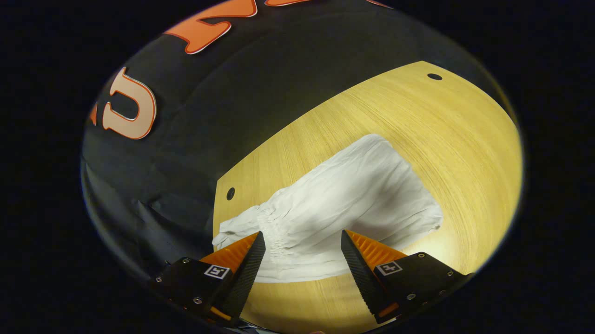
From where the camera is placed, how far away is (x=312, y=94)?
404 millimetres

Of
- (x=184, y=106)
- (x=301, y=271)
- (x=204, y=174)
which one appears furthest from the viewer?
(x=204, y=174)

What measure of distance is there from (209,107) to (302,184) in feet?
1.149

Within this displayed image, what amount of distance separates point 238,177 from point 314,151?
34.3 centimetres

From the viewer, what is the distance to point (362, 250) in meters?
0.097

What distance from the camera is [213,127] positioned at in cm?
39.5

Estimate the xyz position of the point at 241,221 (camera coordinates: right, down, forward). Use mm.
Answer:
(-174, 176, 403)

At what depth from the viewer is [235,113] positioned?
384 mm

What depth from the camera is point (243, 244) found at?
11.4 centimetres

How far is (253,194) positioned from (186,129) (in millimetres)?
330

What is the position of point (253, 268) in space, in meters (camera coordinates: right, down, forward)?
(-0.038, 0.092, 0.094)

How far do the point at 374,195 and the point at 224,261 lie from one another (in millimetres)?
196

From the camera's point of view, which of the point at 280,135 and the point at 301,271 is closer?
the point at 301,271

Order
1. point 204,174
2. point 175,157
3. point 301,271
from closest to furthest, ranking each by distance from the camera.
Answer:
point 301,271 < point 175,157 < point 204,174

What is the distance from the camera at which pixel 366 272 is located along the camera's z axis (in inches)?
2.61

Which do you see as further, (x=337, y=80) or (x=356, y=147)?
(x=337, y=80)

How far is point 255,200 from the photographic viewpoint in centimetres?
42.7

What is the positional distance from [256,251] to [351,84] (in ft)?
1.762

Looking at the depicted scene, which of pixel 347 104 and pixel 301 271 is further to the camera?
pixel 347 104

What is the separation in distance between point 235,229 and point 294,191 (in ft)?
0.884

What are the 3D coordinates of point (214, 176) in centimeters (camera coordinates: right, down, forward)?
(-38.4, 3.2, 60.3)

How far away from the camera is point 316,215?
0.236 m

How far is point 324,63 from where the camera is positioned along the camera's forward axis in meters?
0.302
